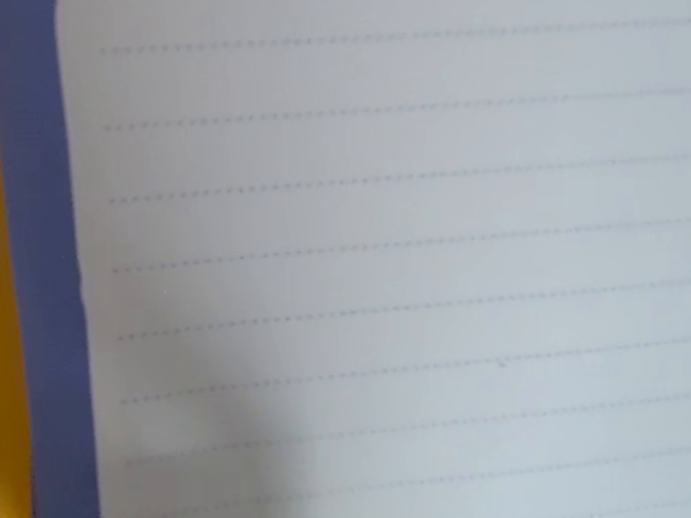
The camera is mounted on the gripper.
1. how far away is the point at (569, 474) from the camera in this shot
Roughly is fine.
13 cm.
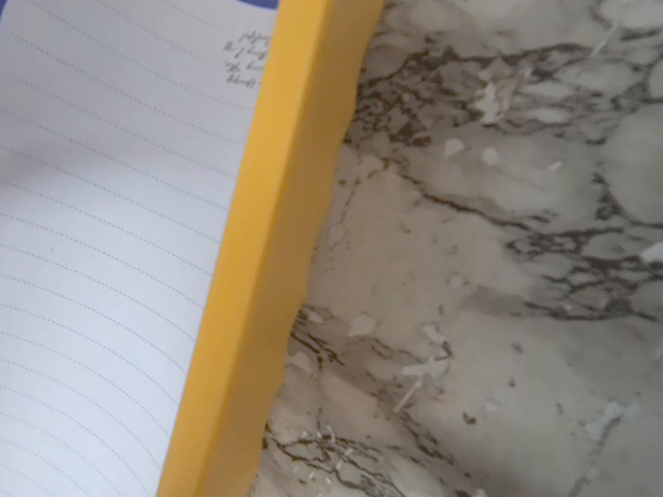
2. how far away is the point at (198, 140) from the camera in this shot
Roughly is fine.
16 cm.
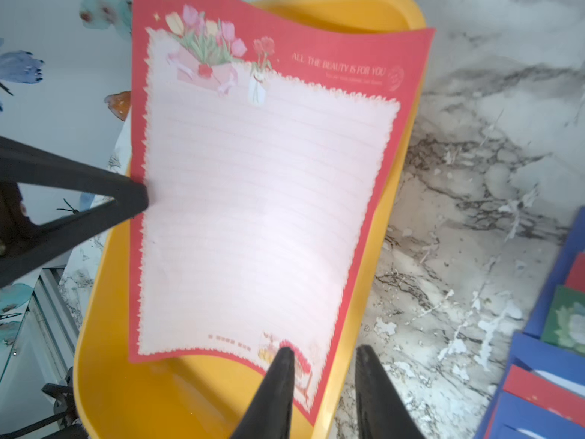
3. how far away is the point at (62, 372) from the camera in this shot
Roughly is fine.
41 cm.
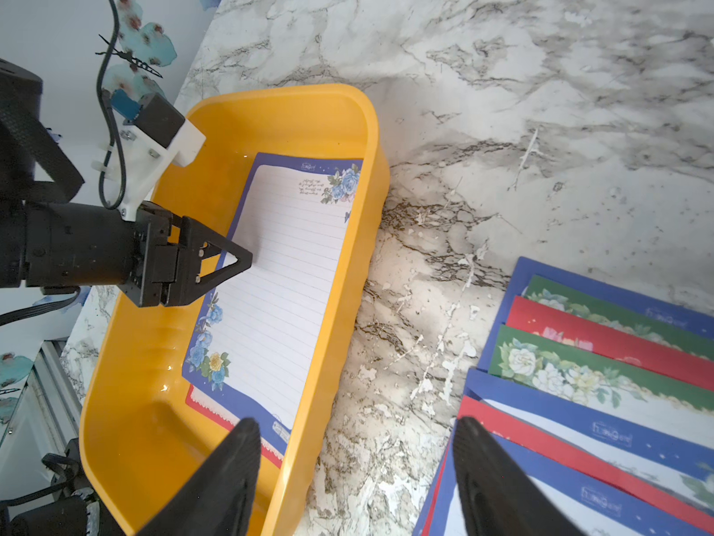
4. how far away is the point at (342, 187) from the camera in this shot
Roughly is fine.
28 cm.
